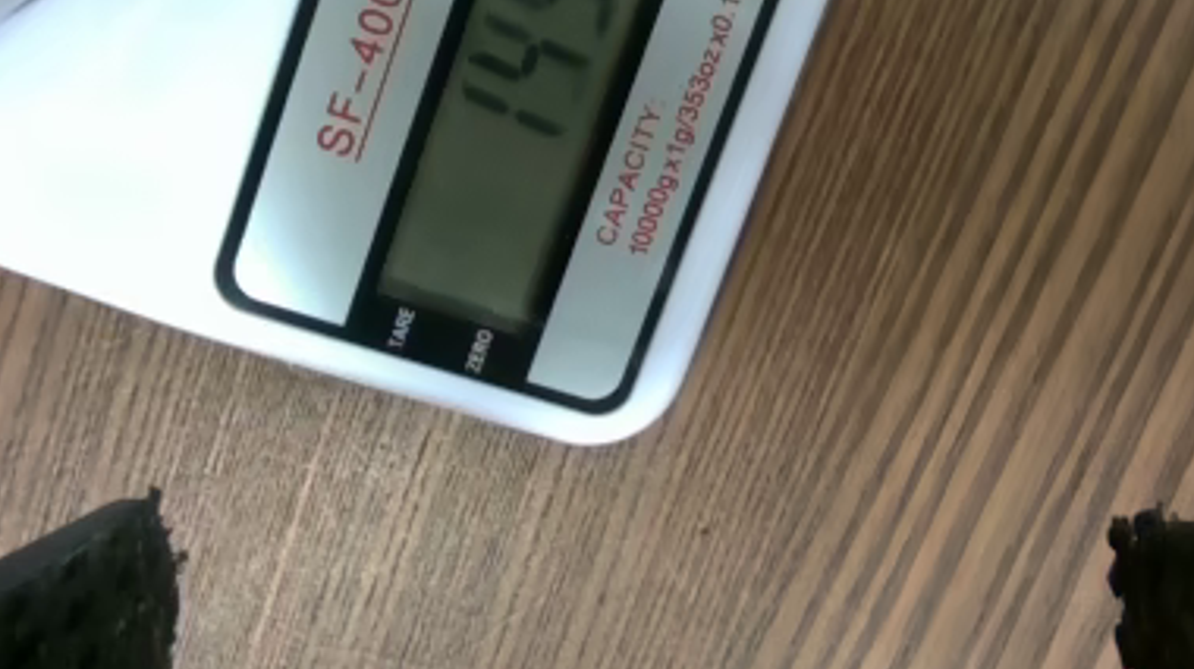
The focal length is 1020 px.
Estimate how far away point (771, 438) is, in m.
0.157
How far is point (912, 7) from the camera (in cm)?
14.9
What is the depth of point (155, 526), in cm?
9.4
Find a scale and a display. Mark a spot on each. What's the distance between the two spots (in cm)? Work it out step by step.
Scale: pixel (366, 124), depth ≈ 12.7 cm
Display: pixel (554, 10), depth ≈ 12.8 cm
Offset across the image ≈ 2.7 cm
Depth offset = 12.8 - 12.7 = 0.1 cm
Straight-line distance = √(offset across the image² + depth offset²) = √(2.7² + 0.1²) = 2.7 cm
